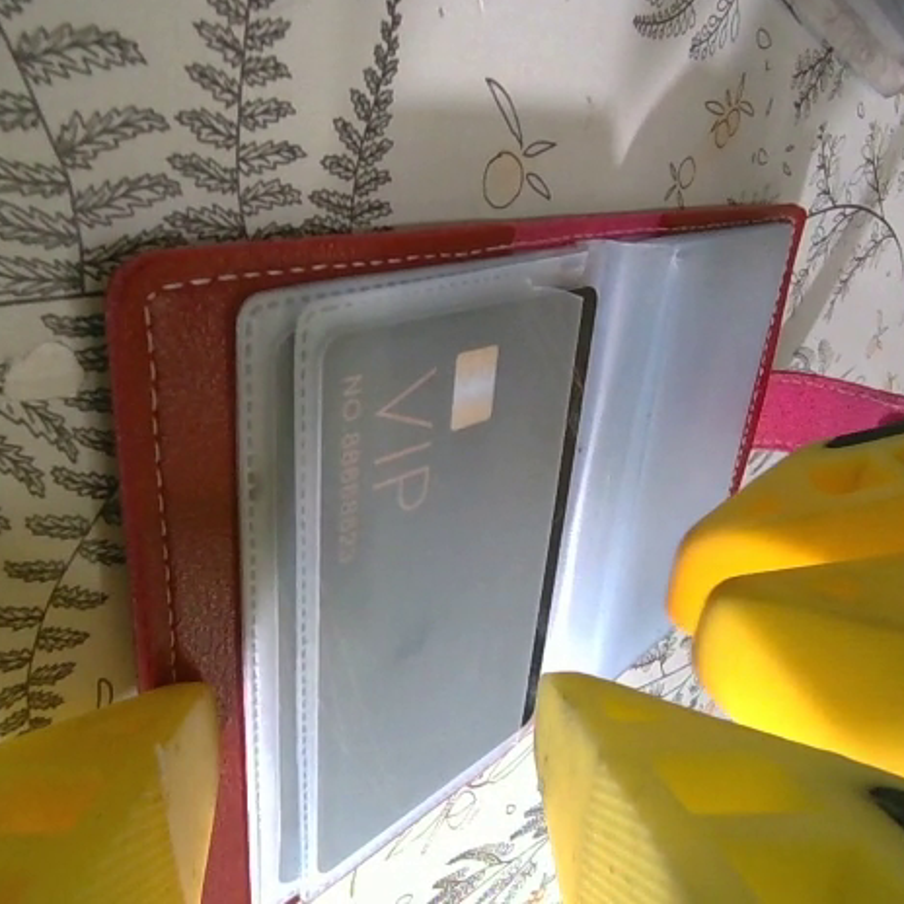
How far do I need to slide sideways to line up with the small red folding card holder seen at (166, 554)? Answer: left by 0.9 in
